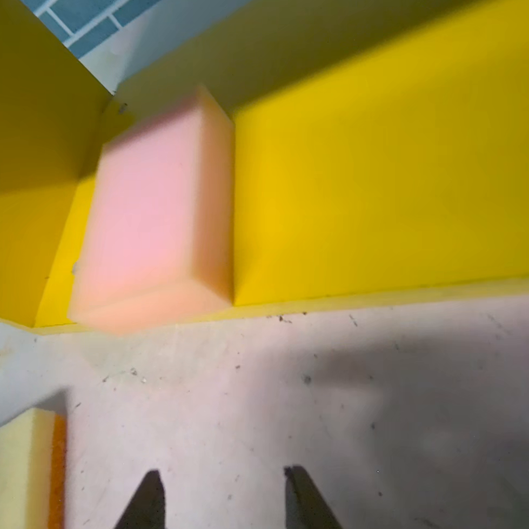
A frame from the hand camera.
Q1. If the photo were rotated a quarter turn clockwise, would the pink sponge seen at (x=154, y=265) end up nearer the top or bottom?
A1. Top.

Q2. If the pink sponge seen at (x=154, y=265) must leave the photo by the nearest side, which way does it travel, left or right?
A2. Left.

